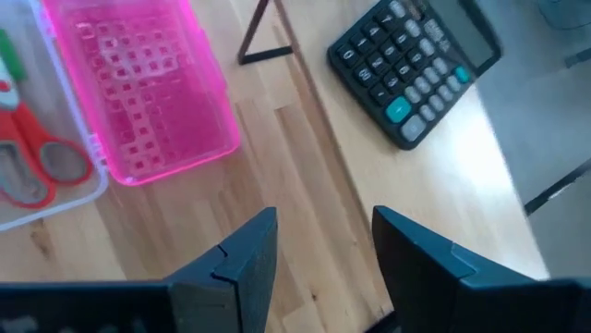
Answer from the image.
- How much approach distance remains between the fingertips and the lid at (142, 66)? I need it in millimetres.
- About 260 mm, forward only.
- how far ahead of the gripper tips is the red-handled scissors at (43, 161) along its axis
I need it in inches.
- 6.7 in forward.
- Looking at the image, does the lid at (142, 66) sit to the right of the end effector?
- No
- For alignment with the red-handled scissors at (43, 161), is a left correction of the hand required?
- Yes
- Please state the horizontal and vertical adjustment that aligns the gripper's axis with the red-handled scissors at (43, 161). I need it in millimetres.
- It's 255 mm left and 38 mm down in the gripper's frame.
